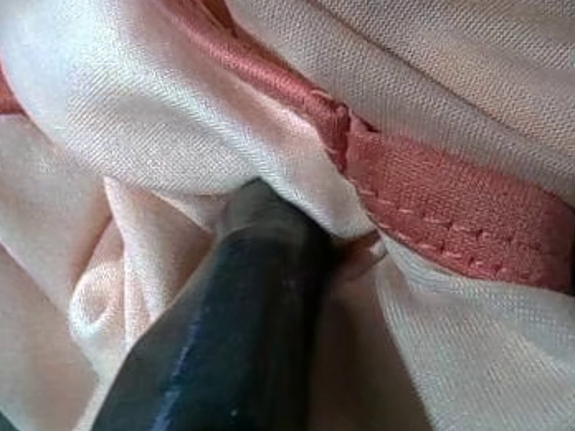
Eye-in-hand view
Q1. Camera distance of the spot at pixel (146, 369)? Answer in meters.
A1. ~0.070 m

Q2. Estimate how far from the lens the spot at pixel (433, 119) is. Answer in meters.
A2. ~0.067 m

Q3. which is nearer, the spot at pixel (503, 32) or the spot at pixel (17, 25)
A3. The spot at pixel (503, 32)

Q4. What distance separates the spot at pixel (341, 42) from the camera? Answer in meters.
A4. ~0.068 m

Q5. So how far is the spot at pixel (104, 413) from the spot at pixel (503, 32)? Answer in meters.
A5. ~0.054 m

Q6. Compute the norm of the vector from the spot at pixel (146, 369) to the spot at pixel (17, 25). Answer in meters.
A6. ~0.051 m

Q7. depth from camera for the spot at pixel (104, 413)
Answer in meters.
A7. ~0.068 m

